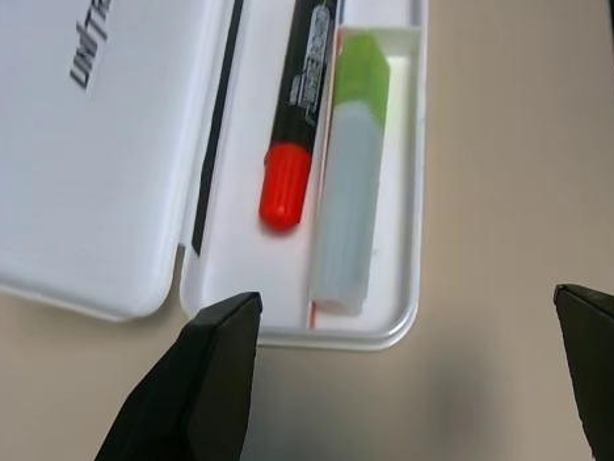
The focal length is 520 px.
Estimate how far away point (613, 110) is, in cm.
21.9
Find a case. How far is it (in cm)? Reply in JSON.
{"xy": [113, 92], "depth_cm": 17.9}
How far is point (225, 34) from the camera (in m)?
0.224
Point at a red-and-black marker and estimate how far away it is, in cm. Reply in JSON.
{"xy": [314, 17], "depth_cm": 22.0}
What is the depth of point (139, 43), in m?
0.189
